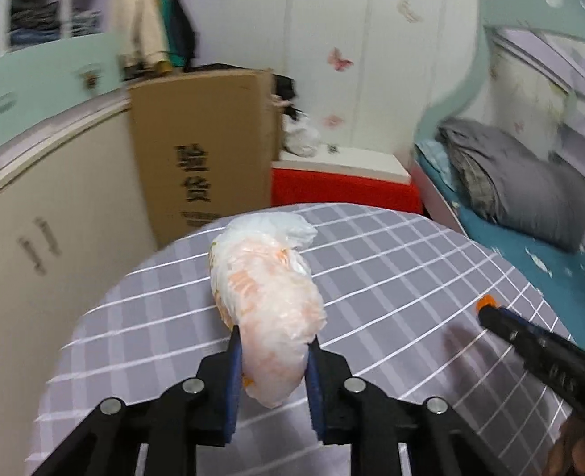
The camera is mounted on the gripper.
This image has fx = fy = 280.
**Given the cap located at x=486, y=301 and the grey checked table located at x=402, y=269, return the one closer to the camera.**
the cap

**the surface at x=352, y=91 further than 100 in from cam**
nope

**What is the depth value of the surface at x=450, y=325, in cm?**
21.6 cm

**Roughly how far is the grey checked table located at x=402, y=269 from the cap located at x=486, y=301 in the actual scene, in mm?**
107 mm

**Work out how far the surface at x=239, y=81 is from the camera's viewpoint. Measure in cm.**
68.1 cm

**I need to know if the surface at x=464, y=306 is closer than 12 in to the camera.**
yep

